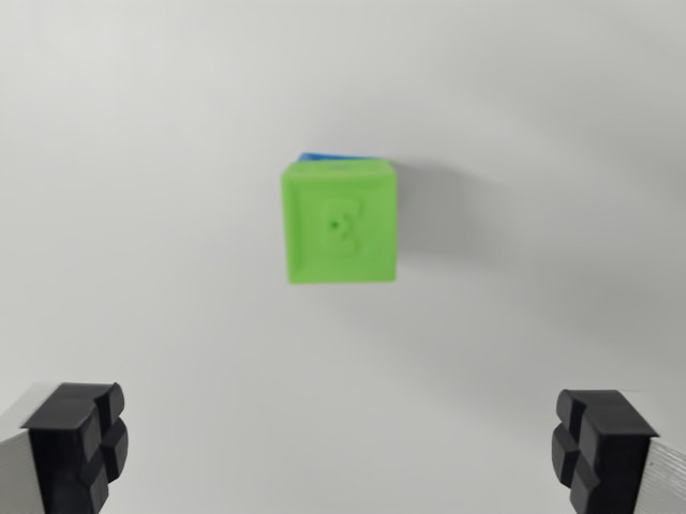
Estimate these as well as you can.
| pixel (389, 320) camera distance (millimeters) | 385 |
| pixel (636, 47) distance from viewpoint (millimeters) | 335 |
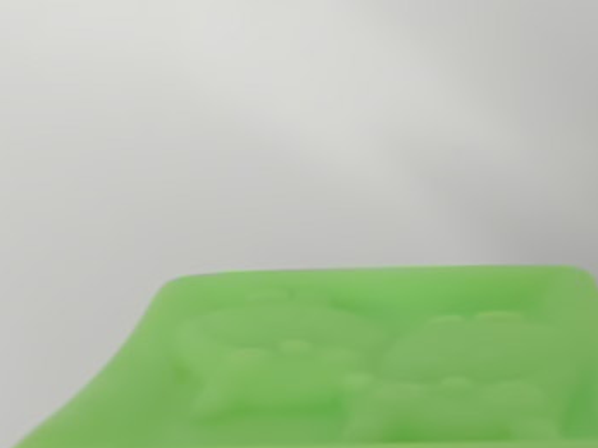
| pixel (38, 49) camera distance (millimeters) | 257 |
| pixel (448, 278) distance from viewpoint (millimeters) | 106 |
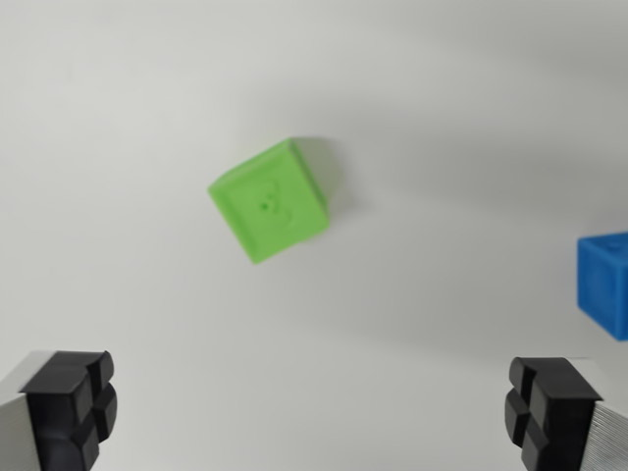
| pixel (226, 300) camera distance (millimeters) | 368 |
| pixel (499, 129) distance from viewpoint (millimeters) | 334 |
